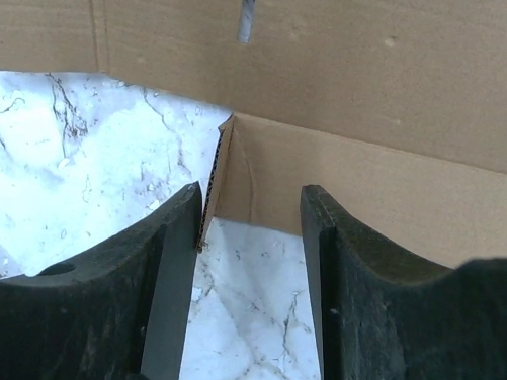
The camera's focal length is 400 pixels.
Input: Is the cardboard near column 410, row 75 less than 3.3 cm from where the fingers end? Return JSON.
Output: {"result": false}
